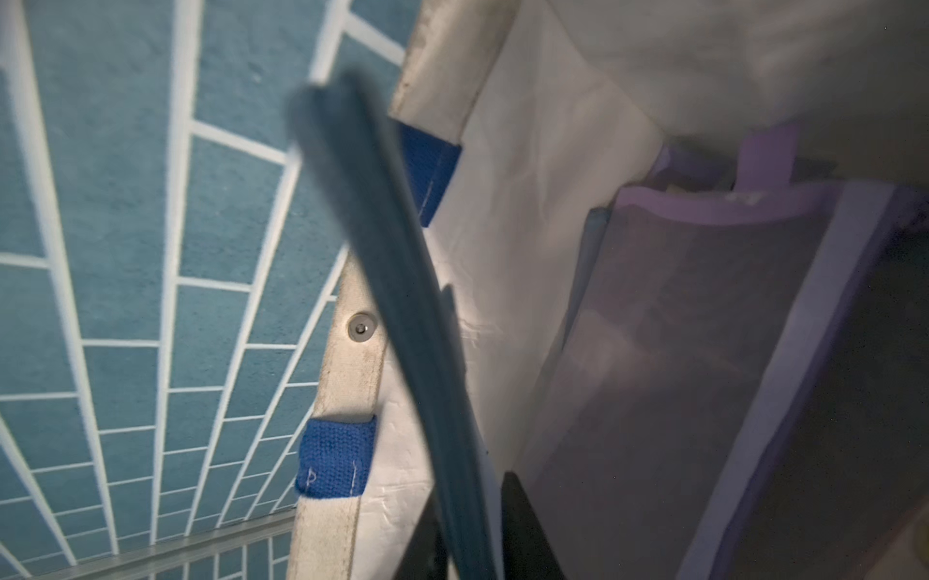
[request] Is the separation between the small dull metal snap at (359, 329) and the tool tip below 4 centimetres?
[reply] No
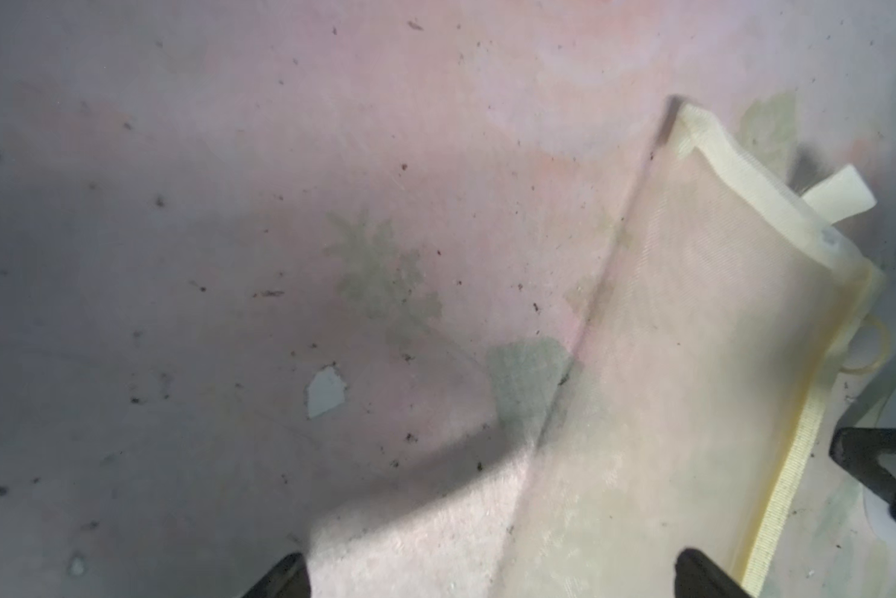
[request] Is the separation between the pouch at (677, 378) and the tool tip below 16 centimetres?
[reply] Yes
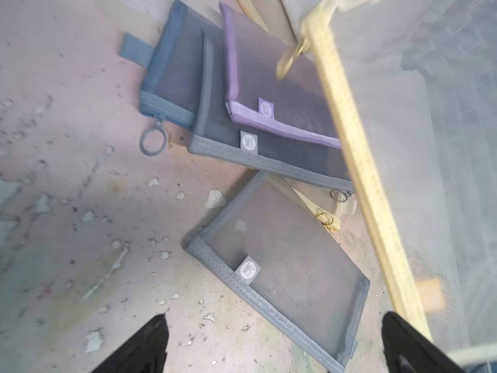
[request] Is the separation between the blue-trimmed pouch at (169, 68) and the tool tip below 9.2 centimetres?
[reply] No
